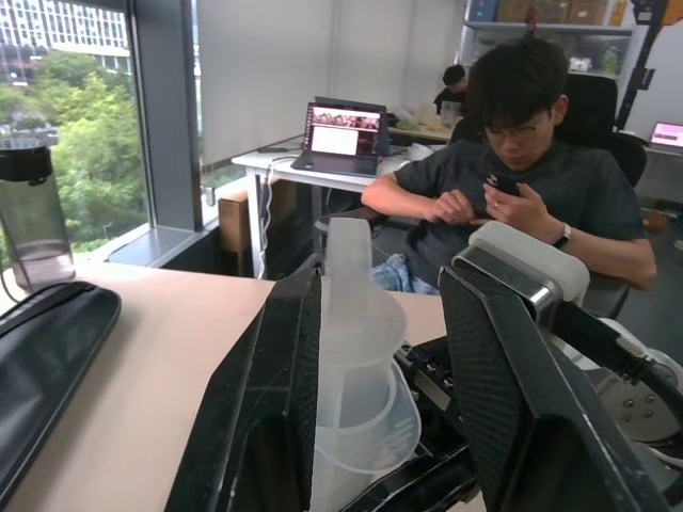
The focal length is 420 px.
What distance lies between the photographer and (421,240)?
1.023 metres

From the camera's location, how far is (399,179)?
1.124m

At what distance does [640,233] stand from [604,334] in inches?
36.82

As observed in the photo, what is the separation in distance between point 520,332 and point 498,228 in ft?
0.344

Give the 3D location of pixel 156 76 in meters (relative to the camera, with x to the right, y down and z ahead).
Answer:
(-0.511, -0.519, 1.146)

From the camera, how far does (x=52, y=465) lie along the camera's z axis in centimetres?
32.7

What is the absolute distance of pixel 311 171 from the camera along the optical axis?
1297 millimetres

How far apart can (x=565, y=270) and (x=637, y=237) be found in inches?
36.44

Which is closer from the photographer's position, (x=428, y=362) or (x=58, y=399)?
(x=428, y=362)

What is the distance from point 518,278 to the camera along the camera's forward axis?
0.150 meters

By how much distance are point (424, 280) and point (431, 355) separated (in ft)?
2.531

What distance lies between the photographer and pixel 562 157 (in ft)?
3.156

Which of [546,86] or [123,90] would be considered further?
[123,90]

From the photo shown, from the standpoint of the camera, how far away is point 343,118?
1.429 m

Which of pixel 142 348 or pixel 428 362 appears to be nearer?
pixel 428 362

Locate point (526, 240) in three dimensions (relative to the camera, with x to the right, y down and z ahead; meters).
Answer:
(0.070, -0.009, 0.161)

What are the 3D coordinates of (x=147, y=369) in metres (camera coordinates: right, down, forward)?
(-0.201, 0.108, 0.435)

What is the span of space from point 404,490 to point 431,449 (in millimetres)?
24

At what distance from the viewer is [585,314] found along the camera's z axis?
14.4 centimetres

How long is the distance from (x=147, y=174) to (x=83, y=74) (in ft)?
1.056

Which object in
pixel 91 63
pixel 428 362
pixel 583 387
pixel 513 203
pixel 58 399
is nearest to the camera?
pixel 583 387

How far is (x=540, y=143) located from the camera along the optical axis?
3.008ft

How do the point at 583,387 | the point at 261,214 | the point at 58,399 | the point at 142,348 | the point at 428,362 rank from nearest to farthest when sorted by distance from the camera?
the point at 583,387
the point at 428,362
the point at 58,399
the point at 142,348
the point at 261,214
